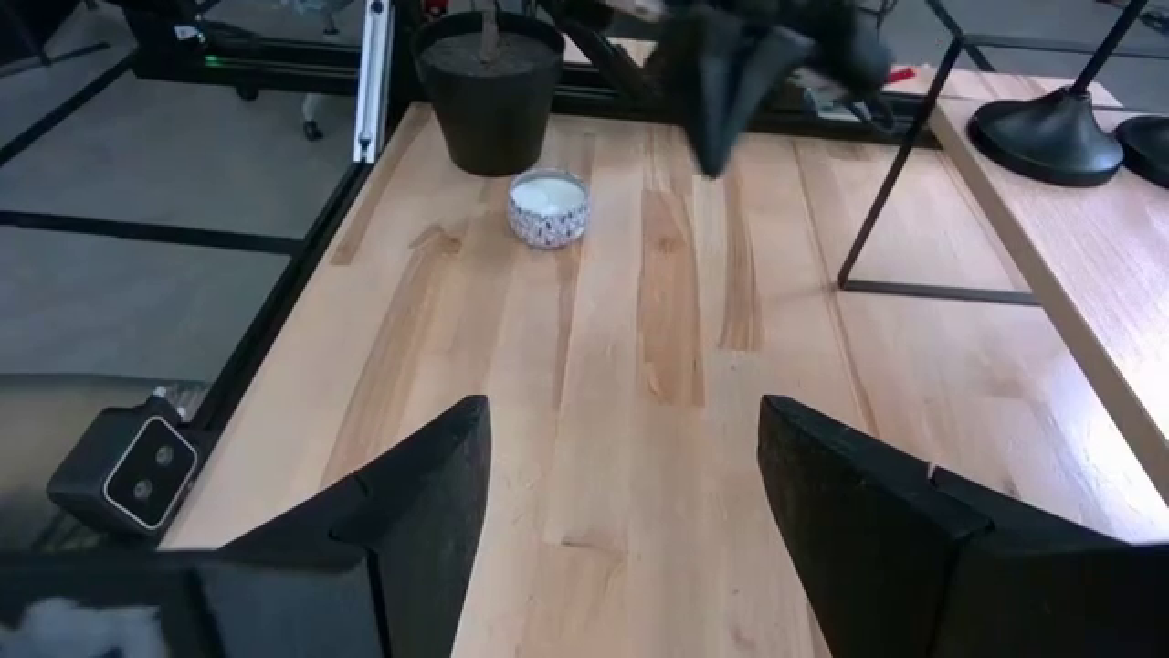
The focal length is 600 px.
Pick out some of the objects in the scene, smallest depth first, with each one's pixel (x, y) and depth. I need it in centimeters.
wooden shelf board: [1096, 260]; 24.3 cm
black lamp base: [1054, 137]; 28.2 cm
speckled white candle: [547, 196]; 43.7 cm
black plant pot: [492, 125]; 46.3 cm
black metal frame: [609, 90]; 57.8 cm

